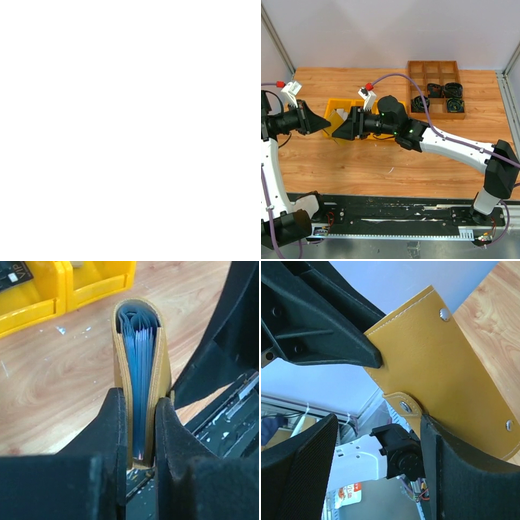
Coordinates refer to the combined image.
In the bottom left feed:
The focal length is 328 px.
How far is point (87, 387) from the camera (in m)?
0.464
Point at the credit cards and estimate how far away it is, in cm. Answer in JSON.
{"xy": [141, 364], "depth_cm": 13.6}
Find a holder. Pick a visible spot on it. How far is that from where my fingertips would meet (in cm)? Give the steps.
Where the fingertips would meet: at (144, 400), depth ≈ 14.9 cm
Holder: at (120, 364), depth ≈ 13.5 cm
Ahead = object depth - fingertip depth = 13.5 - 14.9 = -1.4 cm
Right of the fingertips ≈ -1.0 cm
Down from the fingertips ≈ -1.7 cm
Distance = √(ahead² + right² + down²) = √((-1.4)² + (-1.0)² + (-1.7)²) = 2.4 cm
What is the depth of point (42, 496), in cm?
3.2
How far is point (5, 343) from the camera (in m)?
0.415
